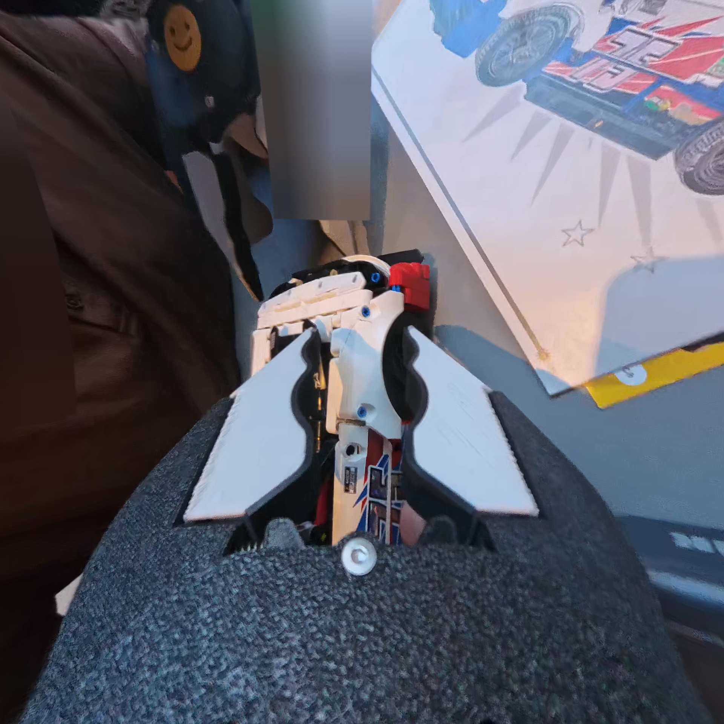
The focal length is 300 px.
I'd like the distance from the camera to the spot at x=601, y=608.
Depth: 1.9 inches.
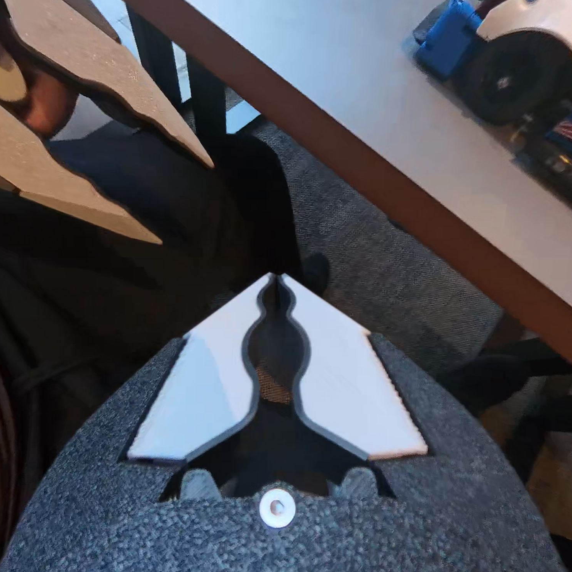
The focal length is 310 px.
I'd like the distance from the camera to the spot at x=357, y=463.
Depth: 2.4 inches.
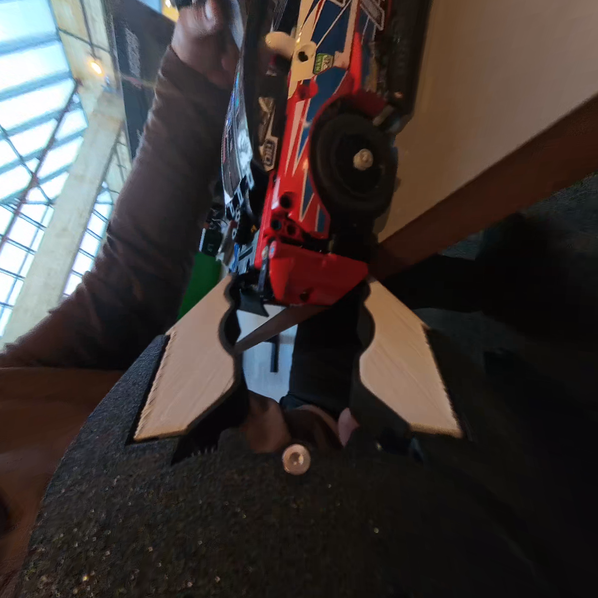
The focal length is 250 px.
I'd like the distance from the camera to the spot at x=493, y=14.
Depth: 3.5 inches.
